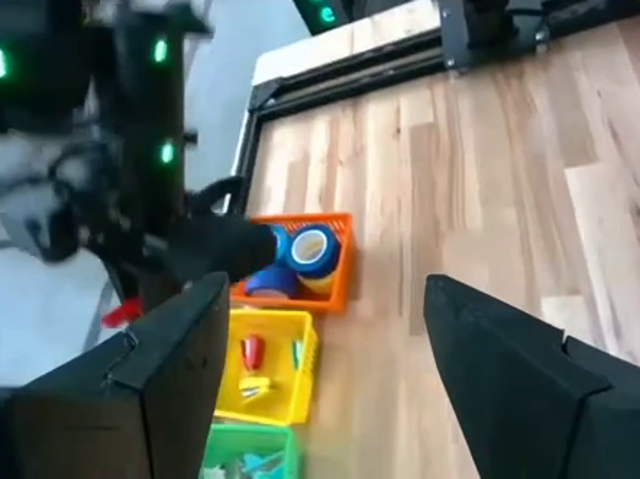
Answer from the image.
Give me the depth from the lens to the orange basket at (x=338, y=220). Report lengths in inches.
21.4 inches
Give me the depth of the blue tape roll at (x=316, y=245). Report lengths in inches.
21.2 inches
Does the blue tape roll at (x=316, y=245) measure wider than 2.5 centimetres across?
yes
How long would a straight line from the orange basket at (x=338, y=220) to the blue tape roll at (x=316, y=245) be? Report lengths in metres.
0.038 metres
